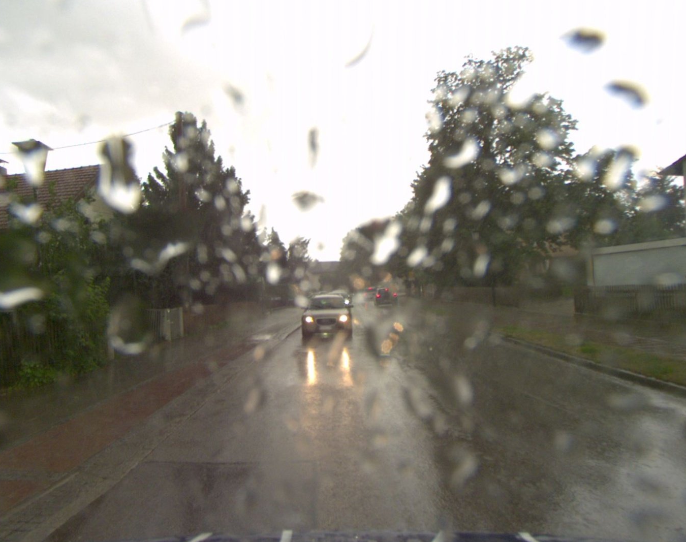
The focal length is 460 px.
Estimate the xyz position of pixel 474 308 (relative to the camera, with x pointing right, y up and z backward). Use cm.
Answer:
(732, -221, -2770)

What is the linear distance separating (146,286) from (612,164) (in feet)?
83.6

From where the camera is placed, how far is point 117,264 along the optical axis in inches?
561

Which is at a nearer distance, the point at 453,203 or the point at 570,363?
the point at 570,363

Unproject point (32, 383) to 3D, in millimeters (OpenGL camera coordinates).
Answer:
(-5170, -1859, -6980)

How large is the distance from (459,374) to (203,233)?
16.0 metres

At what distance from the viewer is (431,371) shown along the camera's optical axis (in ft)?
30.7

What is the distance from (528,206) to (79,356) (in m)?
26.5

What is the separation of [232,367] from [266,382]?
2042 millimetres

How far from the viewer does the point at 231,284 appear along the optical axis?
74.6 ft

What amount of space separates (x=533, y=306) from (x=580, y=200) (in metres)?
7.19

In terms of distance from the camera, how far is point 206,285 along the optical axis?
21.1 m

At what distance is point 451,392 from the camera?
7.56 metres

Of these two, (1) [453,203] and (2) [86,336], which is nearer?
(2) [86,336]

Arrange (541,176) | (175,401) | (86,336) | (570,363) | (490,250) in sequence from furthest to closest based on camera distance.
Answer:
(541,176) → (490,250) → (570,363) → (86,336) → (175,401)

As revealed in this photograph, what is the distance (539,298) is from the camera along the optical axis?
26187 mm

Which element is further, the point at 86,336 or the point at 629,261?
the point at 629,261

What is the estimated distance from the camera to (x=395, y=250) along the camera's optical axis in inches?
2362

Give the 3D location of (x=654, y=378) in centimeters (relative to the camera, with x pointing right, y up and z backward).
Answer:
(491, -175, -804)

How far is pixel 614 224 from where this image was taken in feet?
88.9

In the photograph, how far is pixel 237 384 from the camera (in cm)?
833

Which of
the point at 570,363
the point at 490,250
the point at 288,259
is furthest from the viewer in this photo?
the point at 288,259

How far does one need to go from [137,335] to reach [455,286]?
2762 cm
